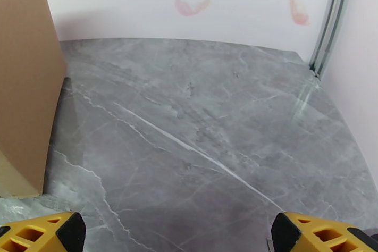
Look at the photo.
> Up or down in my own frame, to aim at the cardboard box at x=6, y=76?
Up.
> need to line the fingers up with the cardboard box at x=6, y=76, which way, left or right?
Left.
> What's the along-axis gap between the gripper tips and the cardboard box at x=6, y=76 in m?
~0.085 metres.
